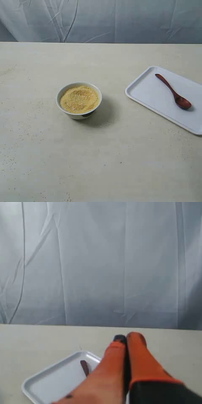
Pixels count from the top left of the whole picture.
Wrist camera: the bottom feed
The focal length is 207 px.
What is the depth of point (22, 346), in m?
0.625
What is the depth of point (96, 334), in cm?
70.6
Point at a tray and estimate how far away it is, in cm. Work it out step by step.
Position in the image: (54, 381)
Edges: (28, 397), (100, 358)
Size in pixels = √((100 − 28)² + (397 − 358)²) = 82 px
Real size ≈ 19.3 cm
Depth = focal length × real size / size in pixels = 207 × 19.3 / 82 = 48.7 cm
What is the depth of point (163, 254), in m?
0.791
